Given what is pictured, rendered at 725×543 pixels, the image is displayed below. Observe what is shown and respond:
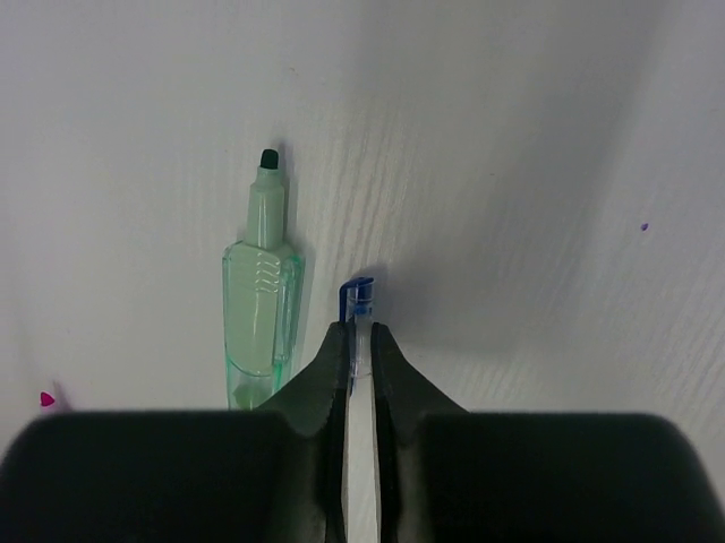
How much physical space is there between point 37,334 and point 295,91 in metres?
0.18

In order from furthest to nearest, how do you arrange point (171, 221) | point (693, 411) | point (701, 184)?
point (171, 221), point (693, 411), point (701, 184)

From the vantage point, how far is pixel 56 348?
0.21 meters

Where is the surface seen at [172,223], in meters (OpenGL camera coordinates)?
(-0.072, 0.020, -0.163)

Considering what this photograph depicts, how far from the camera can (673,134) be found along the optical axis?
0.11 metres

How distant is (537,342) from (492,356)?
0.049ft

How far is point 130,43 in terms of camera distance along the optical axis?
0.466 feet

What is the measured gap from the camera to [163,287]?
6.94 inches

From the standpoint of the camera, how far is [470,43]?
113 mm

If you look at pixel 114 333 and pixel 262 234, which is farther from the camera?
pixel 114 333

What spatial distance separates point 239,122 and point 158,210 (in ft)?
0.16

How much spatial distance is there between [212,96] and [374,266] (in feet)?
0.24

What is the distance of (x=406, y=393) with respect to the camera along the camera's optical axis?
87 millimetres

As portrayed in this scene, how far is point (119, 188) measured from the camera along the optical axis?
0.17 meters

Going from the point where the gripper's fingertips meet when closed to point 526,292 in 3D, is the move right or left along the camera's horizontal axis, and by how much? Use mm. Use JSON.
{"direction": "right", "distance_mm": 49}

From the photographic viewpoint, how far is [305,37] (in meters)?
0.12

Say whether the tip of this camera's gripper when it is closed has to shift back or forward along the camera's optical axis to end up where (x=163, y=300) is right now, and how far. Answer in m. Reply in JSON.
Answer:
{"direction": "forward", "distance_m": 0.030}

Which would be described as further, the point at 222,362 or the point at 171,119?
the point at 222,362

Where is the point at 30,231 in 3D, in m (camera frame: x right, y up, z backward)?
(-0.145, 0.019, -0.189)

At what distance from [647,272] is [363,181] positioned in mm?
84

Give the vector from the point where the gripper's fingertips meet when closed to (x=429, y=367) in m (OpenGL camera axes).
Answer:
(0.023, -0.012, -0.003)

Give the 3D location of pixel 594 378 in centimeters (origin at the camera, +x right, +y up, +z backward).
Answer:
(7.0, -3.1, -13.5)

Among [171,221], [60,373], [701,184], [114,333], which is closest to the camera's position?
[701,184]

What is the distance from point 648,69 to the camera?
0.10 meters

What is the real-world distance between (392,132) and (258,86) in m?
0.04

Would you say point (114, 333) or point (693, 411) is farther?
point (114, 333)

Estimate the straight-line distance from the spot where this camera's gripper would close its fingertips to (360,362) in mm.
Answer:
12
